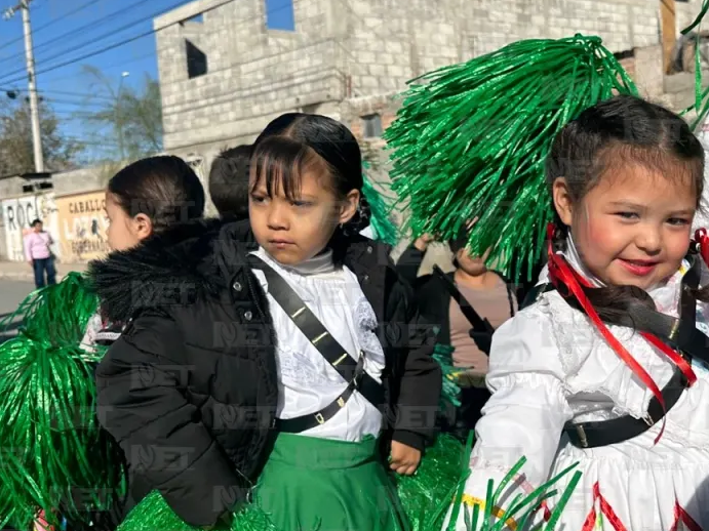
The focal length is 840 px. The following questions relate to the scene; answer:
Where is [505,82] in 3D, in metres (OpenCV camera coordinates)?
(0.34, -0.41, 1.83)

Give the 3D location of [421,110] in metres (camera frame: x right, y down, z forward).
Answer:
(0.16, -0.38, 2.00)

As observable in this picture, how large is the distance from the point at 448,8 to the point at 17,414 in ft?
55.8

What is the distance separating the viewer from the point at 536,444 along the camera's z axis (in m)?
1.31

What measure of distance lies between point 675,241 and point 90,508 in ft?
5.36

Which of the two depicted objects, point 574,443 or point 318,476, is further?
point 318,476

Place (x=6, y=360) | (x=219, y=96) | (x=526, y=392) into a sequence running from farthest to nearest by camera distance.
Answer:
(x=219, y=96), (x=6, y=360), (x=526, y=392)

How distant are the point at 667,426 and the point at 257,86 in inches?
717

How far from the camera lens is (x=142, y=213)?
9.09 feet

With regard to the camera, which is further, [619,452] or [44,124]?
[44,124]

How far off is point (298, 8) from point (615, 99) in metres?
16.7

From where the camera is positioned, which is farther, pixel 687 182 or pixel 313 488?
pixel 313 488

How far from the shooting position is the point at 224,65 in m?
20.0

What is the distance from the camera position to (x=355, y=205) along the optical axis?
204 centimetres

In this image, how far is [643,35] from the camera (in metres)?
21.2

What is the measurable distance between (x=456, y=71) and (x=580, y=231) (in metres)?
0.68

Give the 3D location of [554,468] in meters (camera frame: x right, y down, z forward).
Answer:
(0.34, 0.35, 1.43)

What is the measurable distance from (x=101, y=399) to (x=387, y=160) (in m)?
0.98

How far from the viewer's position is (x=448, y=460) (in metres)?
2.14

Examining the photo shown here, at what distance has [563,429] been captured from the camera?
1.43m

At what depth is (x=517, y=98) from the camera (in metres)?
1.81

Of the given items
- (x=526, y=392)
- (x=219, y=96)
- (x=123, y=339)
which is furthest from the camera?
(x=219, y=96)

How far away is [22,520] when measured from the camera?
84.3 inches
